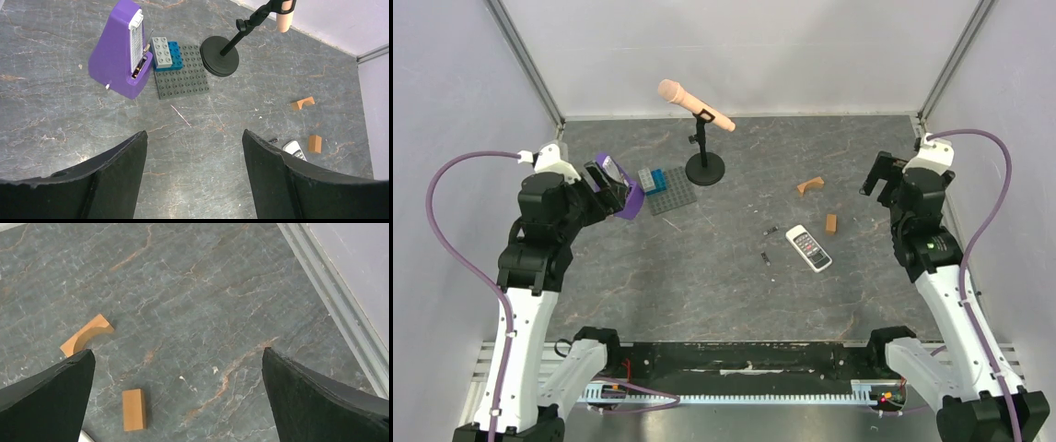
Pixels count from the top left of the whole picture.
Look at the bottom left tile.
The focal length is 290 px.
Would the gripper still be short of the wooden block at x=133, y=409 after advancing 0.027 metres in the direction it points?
yes

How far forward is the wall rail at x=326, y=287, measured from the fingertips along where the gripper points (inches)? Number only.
9.1

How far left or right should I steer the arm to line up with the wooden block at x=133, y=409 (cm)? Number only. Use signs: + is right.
-5.7

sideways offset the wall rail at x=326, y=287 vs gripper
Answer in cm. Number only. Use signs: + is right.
22.1

